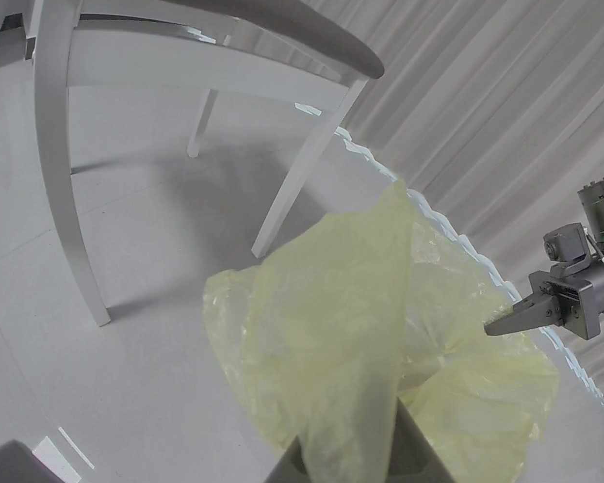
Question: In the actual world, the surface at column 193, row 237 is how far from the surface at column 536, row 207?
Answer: roughly 57.1 in

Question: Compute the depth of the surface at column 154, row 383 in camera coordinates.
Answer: roughly 12.9 in

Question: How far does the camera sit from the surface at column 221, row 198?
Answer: roughly 25.1 in

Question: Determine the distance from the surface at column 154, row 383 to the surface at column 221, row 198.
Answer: roughly 17.5 in

